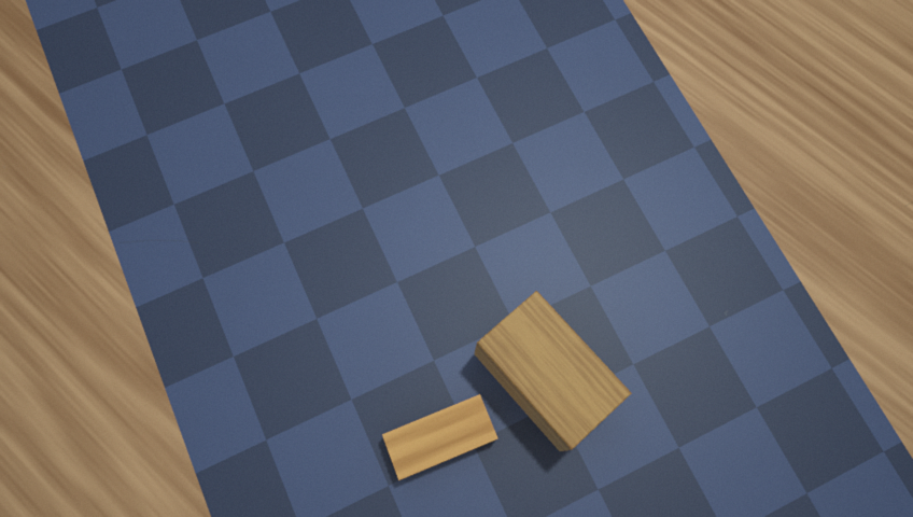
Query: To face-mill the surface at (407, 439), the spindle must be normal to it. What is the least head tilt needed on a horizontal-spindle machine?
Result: ~90°
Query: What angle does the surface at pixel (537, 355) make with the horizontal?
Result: ~0°
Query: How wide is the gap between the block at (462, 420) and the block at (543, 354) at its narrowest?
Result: ~1.0 centimetres
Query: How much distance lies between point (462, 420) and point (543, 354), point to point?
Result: ~4.0 centimetres
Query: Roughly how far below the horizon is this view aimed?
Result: ~74°
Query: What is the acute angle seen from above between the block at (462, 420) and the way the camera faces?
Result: ~65°
